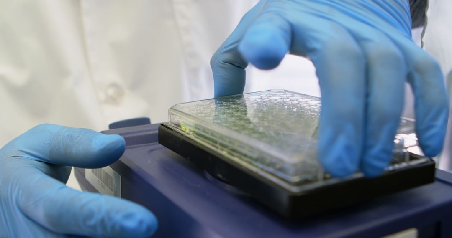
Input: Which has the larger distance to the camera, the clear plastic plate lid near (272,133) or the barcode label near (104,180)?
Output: The barcode label.
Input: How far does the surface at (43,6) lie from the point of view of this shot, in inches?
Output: Approximately 17.2 inches.
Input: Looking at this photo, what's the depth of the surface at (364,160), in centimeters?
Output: Approximately 24.9 centimeters.
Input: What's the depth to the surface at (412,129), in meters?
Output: Approximately 0.288 meters.
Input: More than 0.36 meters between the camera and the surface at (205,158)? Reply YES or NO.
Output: NO.
